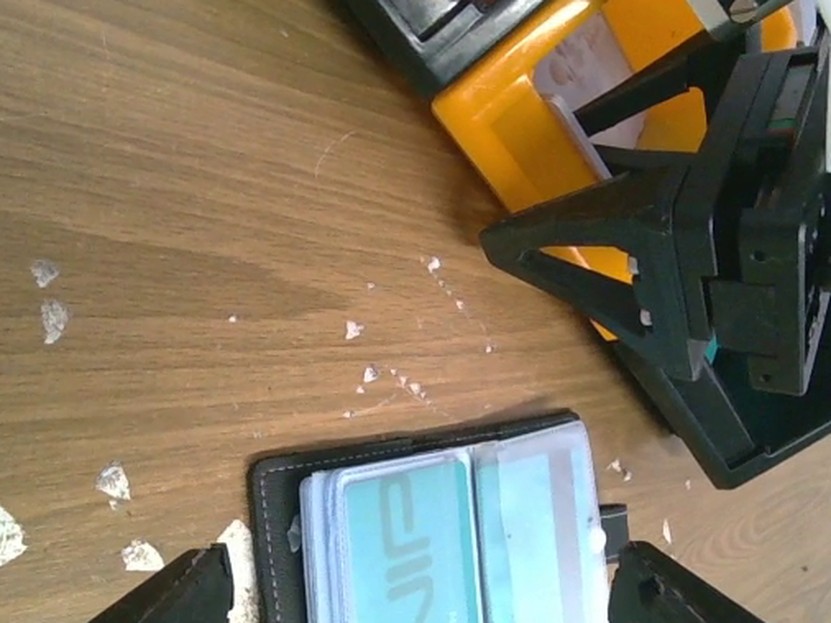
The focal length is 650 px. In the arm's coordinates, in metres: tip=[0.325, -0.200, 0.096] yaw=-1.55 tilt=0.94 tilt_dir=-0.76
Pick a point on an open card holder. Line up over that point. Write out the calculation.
Open card holder: at (278, 612)
Going straight down, the gripper lands at: (174, 541)
Error right in the image: about 0.027 m
Error up in the image: about -0.021 m
Image right, in the arm's axes = (cos(yaw), sin(yaw)) = (cos(-1.55), sin(-1.55)) = (0.021, -1.000)
Image up, in the arm's axes = (-sin(yaw), cos(yaw)) = (1.000, 0.021)
Move = error right * image right + error up * image up = 0.027 * (0.021, -1.000) + (-0.021) * (1.000, 0.021) = (-0.020, -0.027) m
Target = tip + move = (0.325, -0.200) + (-0.020, -0.027) = (0.305, -0.227) m
Distance to move = sqrt((-0.020)^2 + (-0.027)^2) = 0.034 m
Already lined up (within 0.02 m)? 0.034 >= 0.02, so no
